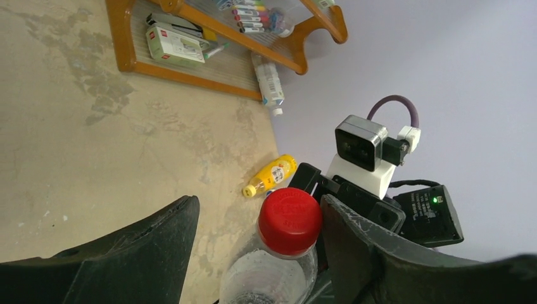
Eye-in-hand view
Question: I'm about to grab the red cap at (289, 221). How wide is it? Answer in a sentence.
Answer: A gripper closing on the red cap at (289, 221) needs an opening of about 3 centimeters.

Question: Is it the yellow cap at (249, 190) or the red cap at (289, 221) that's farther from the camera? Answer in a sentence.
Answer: Of the yellow cap at (249, 190) and the red cap at (289, 221), the camera is farther from the yellow cap.

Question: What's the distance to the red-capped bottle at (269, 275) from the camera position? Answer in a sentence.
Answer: The camera sees the red-capped bottle at (269, 275) at a depth of 16 centimeters.

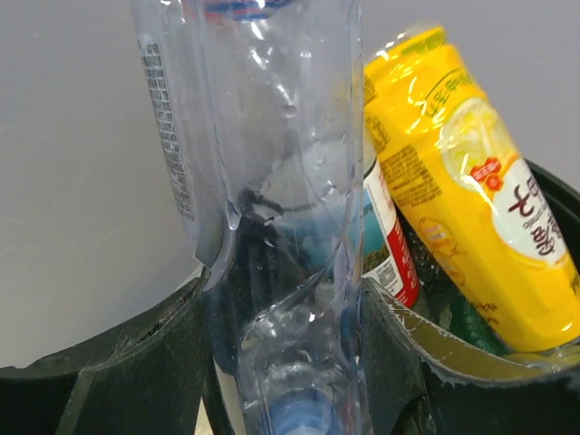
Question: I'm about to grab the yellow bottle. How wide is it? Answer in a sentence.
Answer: A gripper closing on the yellow bottle needs an opening of about 6 centimeters.

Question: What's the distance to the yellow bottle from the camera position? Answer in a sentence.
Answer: The camera sees the yellow bottle at a depth of 18 centimeters.

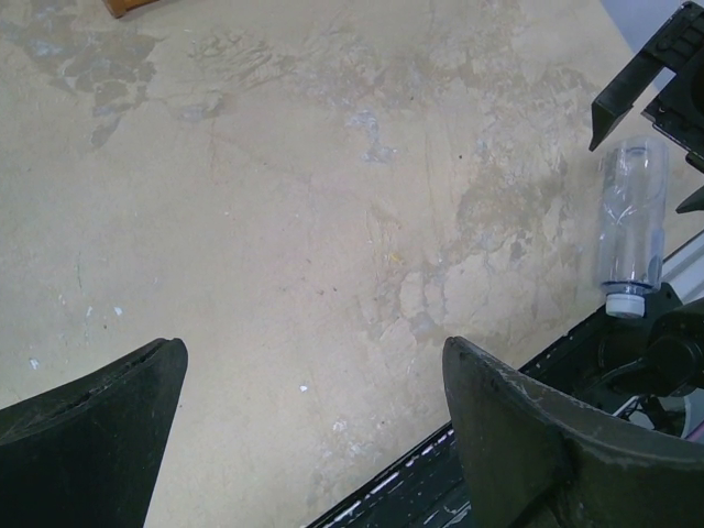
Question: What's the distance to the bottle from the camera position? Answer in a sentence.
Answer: The camera sees the bottle at a depth of 47 centimeters.

